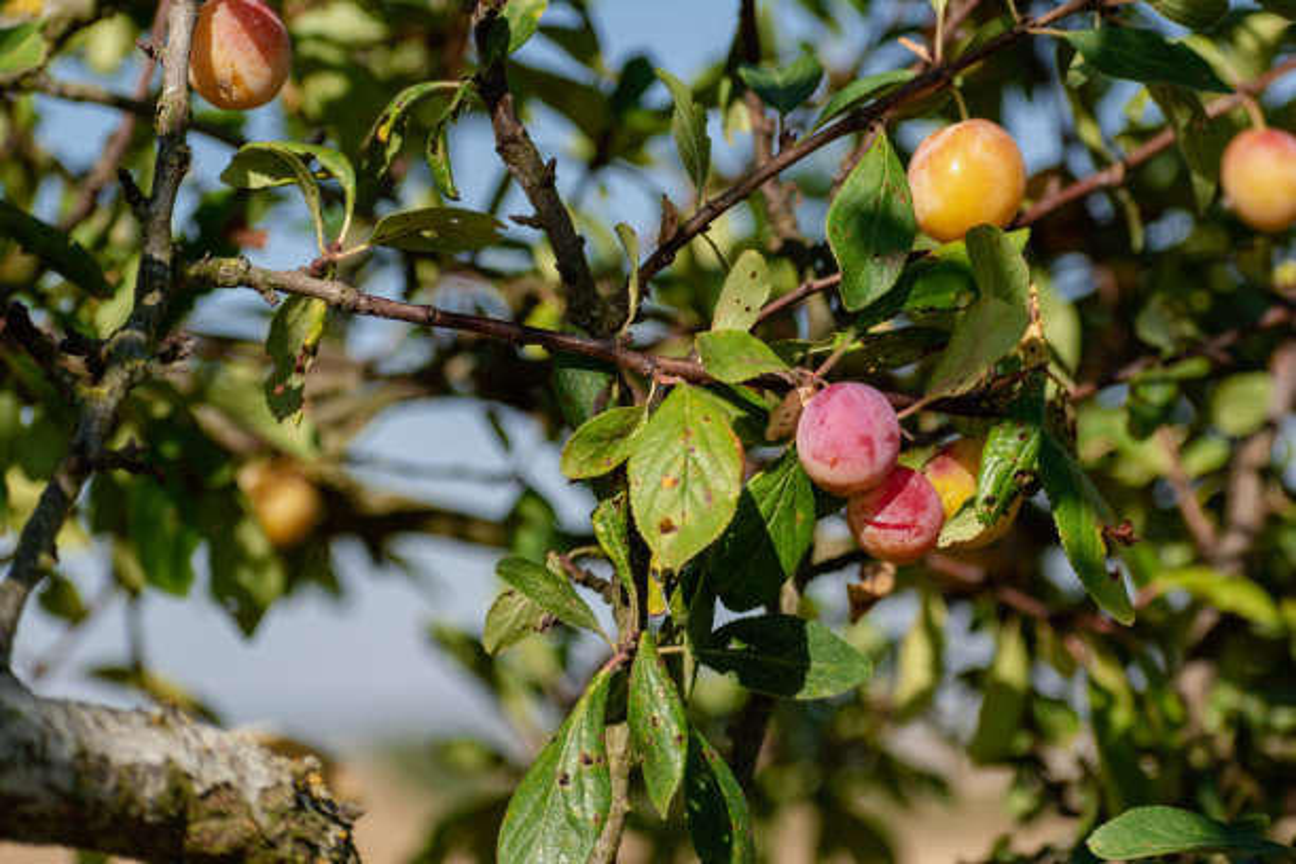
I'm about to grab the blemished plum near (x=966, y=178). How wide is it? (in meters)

Roughly 0.032 meters.

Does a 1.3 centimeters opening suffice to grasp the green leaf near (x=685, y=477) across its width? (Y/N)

N.

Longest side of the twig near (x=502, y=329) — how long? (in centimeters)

Roughly 19.9 centimeters.

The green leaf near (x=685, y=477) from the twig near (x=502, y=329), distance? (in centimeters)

Roughly 6.6 centimeters.

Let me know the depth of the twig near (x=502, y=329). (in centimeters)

Roughly 45.9 centimeters.

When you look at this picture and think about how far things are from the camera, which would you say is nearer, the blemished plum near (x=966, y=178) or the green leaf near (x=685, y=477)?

The green leaf.

